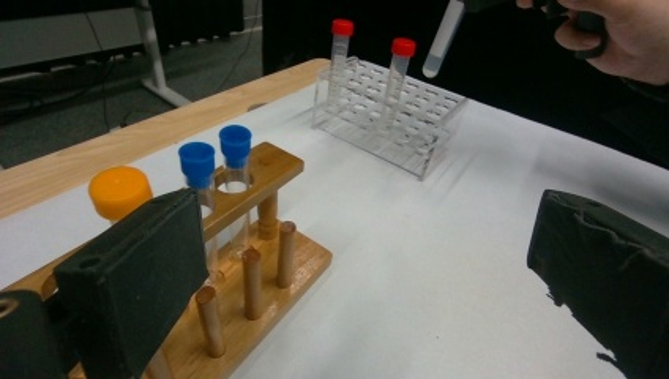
Prompt: Checking: how far is the spot at pixel (459, 130) from my camera right now? Give it in mm. Use a full sentence.
Response: The camera sees the spot at pixel (459, 130) at a depth of 472 mm.

Prompt: Which of the spot at pixel (74, 101) and the spot at pixel (470, 212) is at the front, depth-wise? Use a full sentence.
Response: Comparing the spot at pixel (74, 101) and the spot at pixel (470, 212), the smaller distance from the camera belongs to the spot at pixel (470, 212).

Prompt: Looking at this photo, is the spot at pixel (306, 158) or the spot at pixel (95, 18) farther from where the picture was taken? Use a full sentence.
Response: When the spot at pixel (306, 158) and the spot at pixel (95, 18) are compared by camera distance, the farther is the spot at pixel (95, 18).

Prompt: Measure the spot at pixel (286, 98) to the spot at pixel (470, 212), straight line. Give it in mm. Use a full sentence.
Response: The distance of the spot at pixel (286, 98) from the spot at pixel (470, 212) is about 292 mm.

Prompt: distance from the spot at pixel (95, 18) to the spot at pixel (74, 101)? Give it in mm. Use a full sentence.
Response: The vector from the spot at pixel (95, 18) to the spot at pixel (74, 101) has a length of 412 mm.

Prompt: The spot at pixel (333, 302) — depth? Give it in mm. Use a full sentence.
Response: Relative to the camera, the spot at pixel (333, 302) sits at a depth of 247 mm.

Prompt: Along the viewing direction, how far away is the spot at pixel (286, 98)? Give it in mm. Use a full sentence.
Response: By my estimate, the spot at pixel (286, 98) is 485 mm from the camera.

